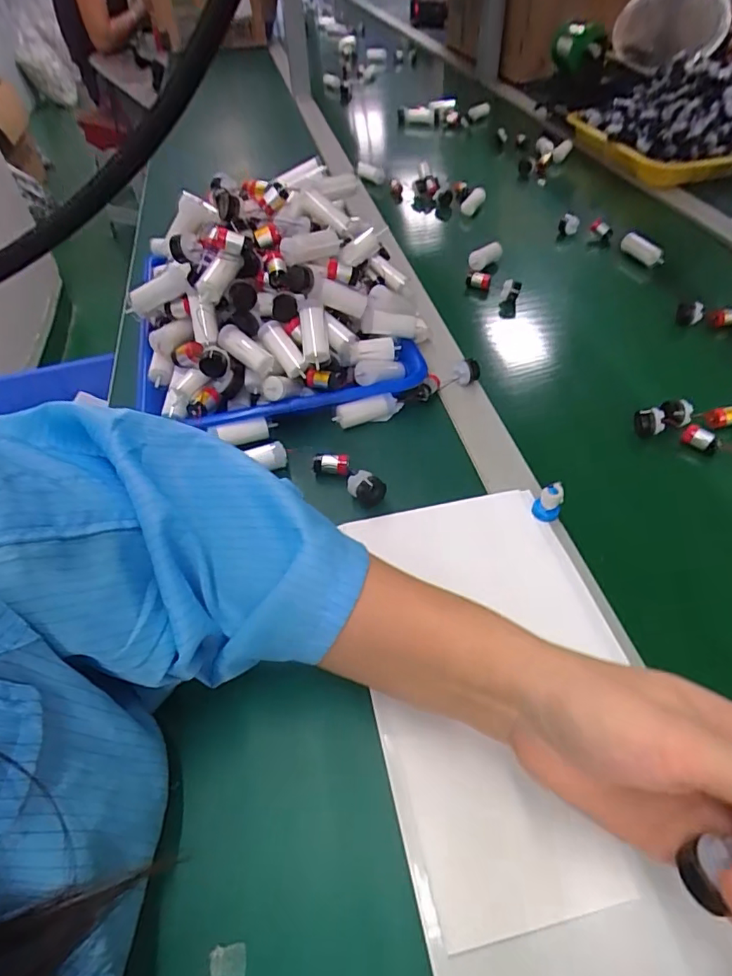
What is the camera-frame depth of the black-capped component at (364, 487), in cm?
39.0
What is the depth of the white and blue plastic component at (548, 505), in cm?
37.4
